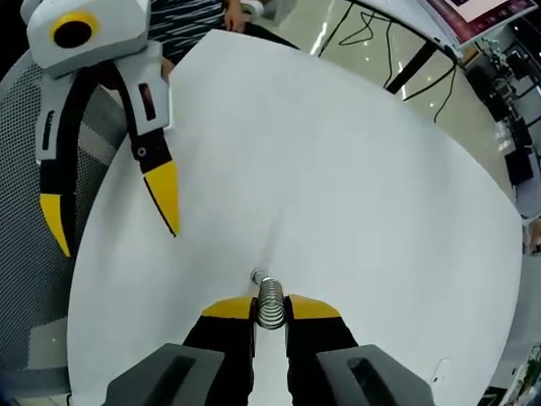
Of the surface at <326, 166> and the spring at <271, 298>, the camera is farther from the surface at <326, 166>.
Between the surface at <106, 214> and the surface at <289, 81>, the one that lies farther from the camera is the surface at <289, 81>.
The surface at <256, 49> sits 282 millimeters from the camera.
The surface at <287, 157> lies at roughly 239 millimeters from the camera.
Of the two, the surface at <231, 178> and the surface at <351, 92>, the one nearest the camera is the surface at <231, 178>.
